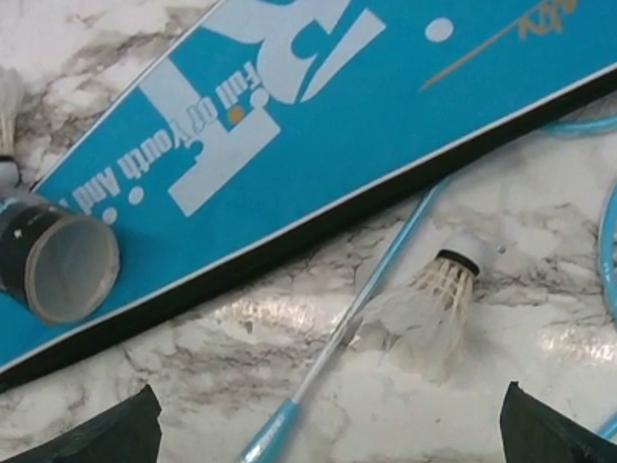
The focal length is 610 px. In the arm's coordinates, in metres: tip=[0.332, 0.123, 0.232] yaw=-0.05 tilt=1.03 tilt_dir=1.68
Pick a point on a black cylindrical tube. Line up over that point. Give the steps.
Black cylindrical tube: at (53, 257)
Going straight down, the gripper lands at: (436, 403)
Error right in the image ≈ -0.210 m
Error up in the image ≈ 0.086 m
Image right, in the arm's axes = (cos(yaw), sin(yaw)) = (cos(-0.05), sin(-0.05)) = (0.999, -0.050)
Image up, in the arm's axes = (-sin(yaw), cos(yaw)) = (0.050, 0.999)
Move = error right × image right + error up × image up = -0.210 × (0.999, -0.050) + 0.086 × (0.050, 0.999) = (-0.205, 0.096) m
New position = tip + move = (0.332, 0.123) + (-0.205, 0.096) = (0.127, 0.219) m
Length of the move = √((-0.205)² + 0.096²) = 0.226 m
Lined up before moving (within 0.02 m)? 0.226 ≥ 0.02, so no
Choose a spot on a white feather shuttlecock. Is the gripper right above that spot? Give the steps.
White feather shuttlecock: at (419, 313)
Going straight down, the gripper lands at: (436, 403)
Error right in the image ≈ -0.001 m
Error up in the image ≈ 0.047 m
Image right, in the arm's axes = (cos(yaw), sin(yaw)) = (cos(-0.05), sin(-0.05)) = (0.999, -0.050)
Image up, in the arm's axes = (-sin(yaw), cos(yaw)) = (0.050, 0.999)
Move = error right × image right + error up × image up = -0.001 × (0.999, -0.050) + 0.047 × (0.050, 0.999) = (0.001, 0.047) m
New position = tip + move = (0.332, 0.123) + (0.001, 0.047) = (0.333, 0.170) m
Length of the move = √(0.001² + 0.047²) = 0.047 m
Lined up (within 0.02 m)? 0.047 ≥ 0.02, so no
